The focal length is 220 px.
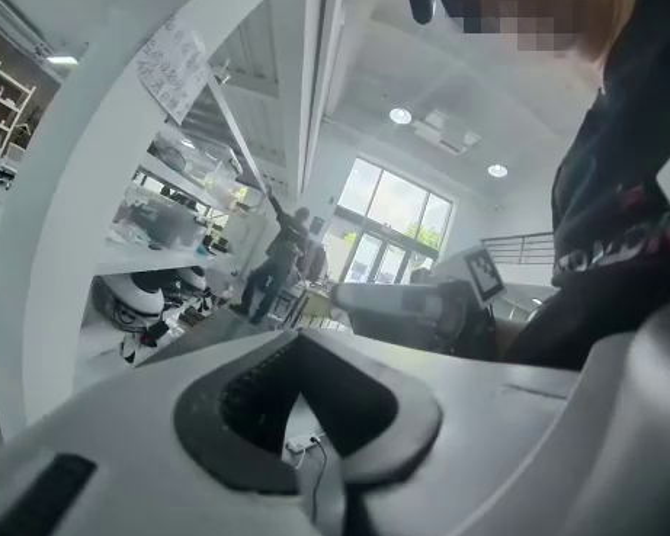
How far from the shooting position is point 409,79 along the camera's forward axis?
360.2 cm

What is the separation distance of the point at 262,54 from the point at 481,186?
6771 millimetres

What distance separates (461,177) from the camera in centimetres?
588.8

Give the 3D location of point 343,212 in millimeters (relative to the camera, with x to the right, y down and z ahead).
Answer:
(268, -1513, 5976)

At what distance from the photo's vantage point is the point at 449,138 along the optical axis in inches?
187.22

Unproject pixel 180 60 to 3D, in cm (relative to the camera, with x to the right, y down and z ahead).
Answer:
(-39.9, -55.8, 33.1)

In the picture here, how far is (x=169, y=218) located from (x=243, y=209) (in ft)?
2.850

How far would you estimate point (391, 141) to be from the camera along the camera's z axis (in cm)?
545.8

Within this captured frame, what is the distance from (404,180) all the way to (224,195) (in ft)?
19.555

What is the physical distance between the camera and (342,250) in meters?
6.069

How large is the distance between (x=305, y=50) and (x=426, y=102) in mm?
4255

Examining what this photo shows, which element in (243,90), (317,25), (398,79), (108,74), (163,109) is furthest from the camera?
(398,79)

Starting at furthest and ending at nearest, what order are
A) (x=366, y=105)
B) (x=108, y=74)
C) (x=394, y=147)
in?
(x=394, y=147), (x=366, y=105), (x=108, y=74)

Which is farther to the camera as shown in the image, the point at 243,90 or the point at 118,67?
the point at 243,90

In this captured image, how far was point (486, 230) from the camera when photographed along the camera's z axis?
21.267ft

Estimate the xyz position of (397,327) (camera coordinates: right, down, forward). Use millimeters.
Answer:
(64, 61, 228)

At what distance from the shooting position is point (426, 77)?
11.252ft

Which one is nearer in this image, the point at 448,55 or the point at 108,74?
the point at 108,74

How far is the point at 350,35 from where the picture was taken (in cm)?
277.6

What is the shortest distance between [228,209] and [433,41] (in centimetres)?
451.0

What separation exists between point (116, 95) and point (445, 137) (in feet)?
20.584

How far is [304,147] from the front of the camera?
133.71 inches

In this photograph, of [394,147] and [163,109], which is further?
[394,147]
